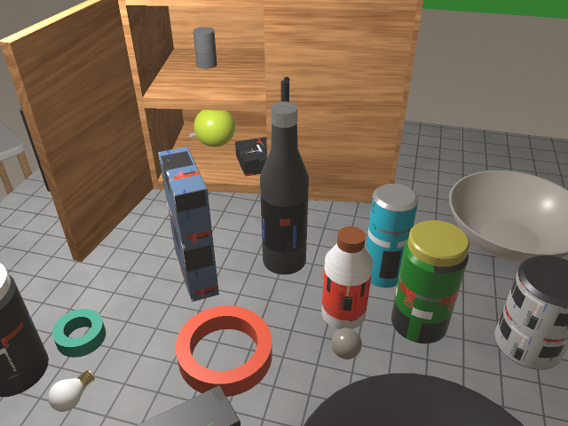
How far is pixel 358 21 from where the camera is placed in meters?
0.65

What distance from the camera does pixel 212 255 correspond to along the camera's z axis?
63.0cm

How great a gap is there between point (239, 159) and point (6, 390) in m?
0.48

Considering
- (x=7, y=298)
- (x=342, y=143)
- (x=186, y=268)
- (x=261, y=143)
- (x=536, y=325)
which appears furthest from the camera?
(x=261, y=143)

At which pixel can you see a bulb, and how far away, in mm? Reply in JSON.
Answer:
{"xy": [68, 391], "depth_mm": 531}

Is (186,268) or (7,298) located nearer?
(7,298)

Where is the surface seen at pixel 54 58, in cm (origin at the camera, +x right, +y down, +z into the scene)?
(-26.0, -17.6, 59.1)

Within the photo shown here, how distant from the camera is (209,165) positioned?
0.88 metres

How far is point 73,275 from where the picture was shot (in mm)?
702

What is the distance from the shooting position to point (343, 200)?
82.5cm

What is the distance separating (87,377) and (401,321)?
0.35m

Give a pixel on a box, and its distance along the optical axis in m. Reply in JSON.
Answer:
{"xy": [190, 222], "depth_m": 0.589}

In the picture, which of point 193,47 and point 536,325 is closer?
point 536,325

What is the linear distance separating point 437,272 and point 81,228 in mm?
461

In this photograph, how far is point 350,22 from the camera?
65.6cm

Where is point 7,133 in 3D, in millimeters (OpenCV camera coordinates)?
(-1003, -288, 1889)

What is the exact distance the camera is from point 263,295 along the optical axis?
67.5 cm

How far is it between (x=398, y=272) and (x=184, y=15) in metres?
0.55

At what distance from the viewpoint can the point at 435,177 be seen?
886 mm
